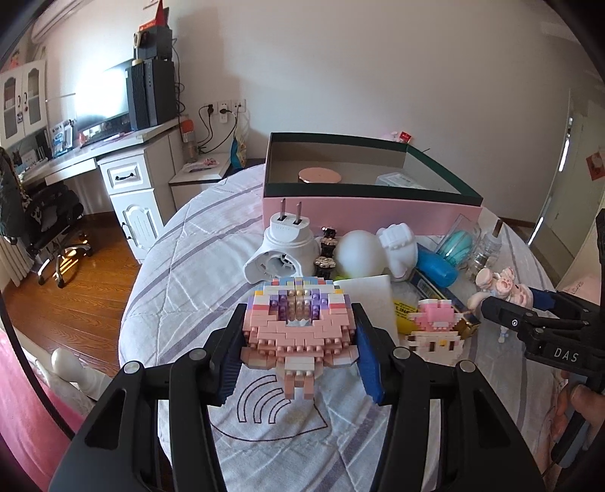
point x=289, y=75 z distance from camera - 1059mm.
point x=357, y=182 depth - 349mm.
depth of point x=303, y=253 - 170mm.
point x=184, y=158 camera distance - 1172mm.
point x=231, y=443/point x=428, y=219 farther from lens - Point x=428, y=219.
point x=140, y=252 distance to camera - 1112mm.
